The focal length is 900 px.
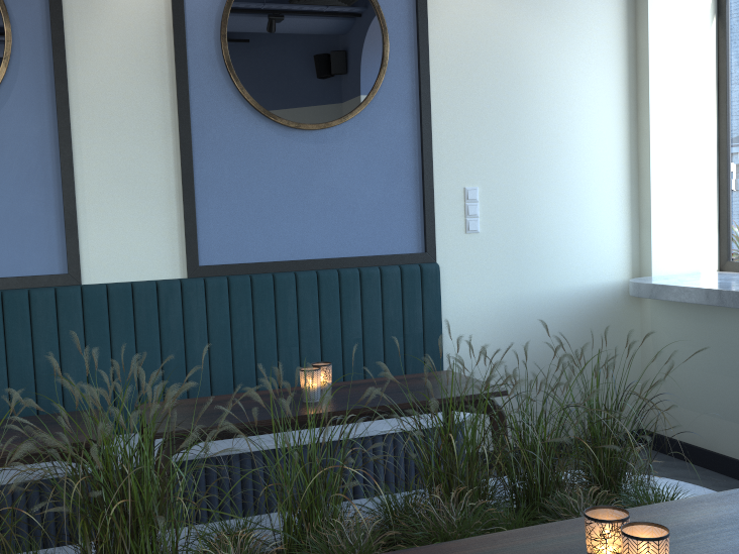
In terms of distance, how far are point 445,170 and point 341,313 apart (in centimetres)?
95

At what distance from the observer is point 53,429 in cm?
293

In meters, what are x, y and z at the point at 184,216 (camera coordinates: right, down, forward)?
(-0.87, -0.29, 4.22)

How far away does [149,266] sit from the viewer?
4195 millimetres

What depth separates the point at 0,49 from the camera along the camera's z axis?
3910 millimetres

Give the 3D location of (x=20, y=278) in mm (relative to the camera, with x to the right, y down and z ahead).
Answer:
(-1552, 5, 3969)

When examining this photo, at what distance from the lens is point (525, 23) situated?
191 inches

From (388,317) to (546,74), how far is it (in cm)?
161

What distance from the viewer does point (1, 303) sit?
391 centimetres

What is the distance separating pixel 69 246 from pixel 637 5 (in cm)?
334

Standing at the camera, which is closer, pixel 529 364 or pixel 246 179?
pixel 246 179

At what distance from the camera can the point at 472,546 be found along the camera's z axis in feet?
5.76

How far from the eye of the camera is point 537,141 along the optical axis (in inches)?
193

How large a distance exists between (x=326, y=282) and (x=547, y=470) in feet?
6.74

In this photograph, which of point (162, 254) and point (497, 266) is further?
point (497, 266)

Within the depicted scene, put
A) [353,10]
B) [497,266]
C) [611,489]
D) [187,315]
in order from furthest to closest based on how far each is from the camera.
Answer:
[497,266], [353,10], [187,315], [611,489]

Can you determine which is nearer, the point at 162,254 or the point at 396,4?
the point at 162,254

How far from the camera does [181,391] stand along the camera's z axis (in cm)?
210

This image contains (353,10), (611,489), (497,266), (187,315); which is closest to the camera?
(611,489)

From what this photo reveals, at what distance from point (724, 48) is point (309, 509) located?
4026 mm

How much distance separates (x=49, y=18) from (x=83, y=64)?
0.23m

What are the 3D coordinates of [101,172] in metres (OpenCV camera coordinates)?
(-1.23, -0.48, 4.10)

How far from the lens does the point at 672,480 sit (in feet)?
9.94
